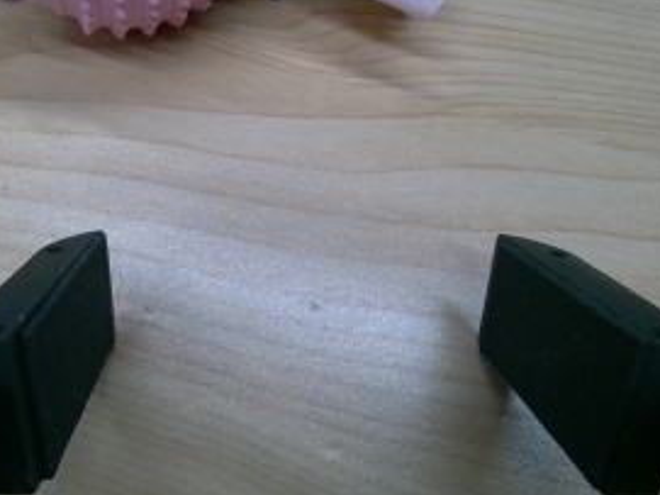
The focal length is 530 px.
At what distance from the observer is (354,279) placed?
0.110 meters

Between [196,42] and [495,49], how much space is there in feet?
0.262

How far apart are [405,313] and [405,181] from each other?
32 mm

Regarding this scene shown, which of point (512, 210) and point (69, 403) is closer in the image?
point (69, 403)

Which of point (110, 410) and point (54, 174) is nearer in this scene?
point (110, 410)

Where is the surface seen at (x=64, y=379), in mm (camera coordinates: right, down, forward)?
(-34, 17, 63)

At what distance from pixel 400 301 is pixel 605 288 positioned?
4.0 centimetres

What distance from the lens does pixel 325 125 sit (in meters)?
0.129

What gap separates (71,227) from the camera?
0.107 m

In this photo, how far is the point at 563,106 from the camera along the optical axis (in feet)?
0.462

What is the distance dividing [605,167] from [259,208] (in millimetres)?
81

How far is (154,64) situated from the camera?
132mm

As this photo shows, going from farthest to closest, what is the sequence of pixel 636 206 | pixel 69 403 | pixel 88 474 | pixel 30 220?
pixel 636 206
pixel 30 220
pixel 88 474
pixel 69 403

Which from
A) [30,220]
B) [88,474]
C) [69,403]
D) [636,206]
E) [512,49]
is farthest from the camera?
[512,49]

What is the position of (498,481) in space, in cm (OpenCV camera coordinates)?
(2.8, 4.0, 9.5)

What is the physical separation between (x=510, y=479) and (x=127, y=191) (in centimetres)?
9.3

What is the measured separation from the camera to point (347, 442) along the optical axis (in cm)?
9.5

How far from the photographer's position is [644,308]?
0.237 ft

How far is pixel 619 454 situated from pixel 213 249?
0.248 ft

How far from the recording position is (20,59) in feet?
0.420

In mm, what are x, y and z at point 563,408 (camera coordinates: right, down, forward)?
(32, 22, 78)

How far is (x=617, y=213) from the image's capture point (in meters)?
0.126

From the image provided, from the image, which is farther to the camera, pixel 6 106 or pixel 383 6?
pixel 383 6
